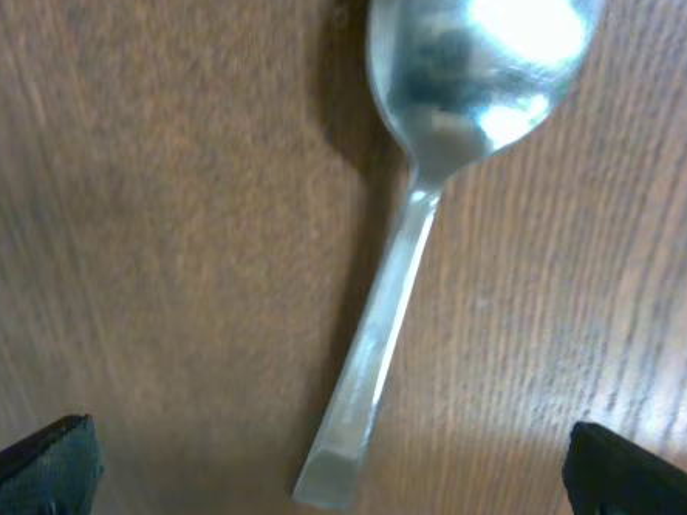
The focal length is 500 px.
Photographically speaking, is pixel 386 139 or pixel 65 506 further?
pixel 386 139

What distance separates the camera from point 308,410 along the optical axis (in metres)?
0.154

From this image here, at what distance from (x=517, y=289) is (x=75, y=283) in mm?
121

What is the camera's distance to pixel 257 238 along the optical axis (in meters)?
0.129

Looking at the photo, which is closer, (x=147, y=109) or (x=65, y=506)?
(x=65, y=506)

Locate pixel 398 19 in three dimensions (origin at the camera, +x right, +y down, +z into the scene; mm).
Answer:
(10, -45, 94)

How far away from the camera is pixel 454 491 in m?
0.168

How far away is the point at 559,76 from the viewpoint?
98 mm

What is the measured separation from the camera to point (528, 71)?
0.318ft

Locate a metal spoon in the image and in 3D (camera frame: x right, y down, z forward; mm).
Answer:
(458, 122), at (23, -27, 100)

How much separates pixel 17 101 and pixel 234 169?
2.08 inches

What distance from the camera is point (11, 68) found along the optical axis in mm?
112

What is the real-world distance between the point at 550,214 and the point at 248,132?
7.6cm

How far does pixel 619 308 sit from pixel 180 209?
0.119 m

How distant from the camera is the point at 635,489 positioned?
0.245 feet

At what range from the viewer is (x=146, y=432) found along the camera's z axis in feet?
0.525

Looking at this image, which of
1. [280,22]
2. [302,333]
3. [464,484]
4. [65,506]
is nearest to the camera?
[65,506]

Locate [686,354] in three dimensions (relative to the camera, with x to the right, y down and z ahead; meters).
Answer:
(0.096, 0.027, 0.142)
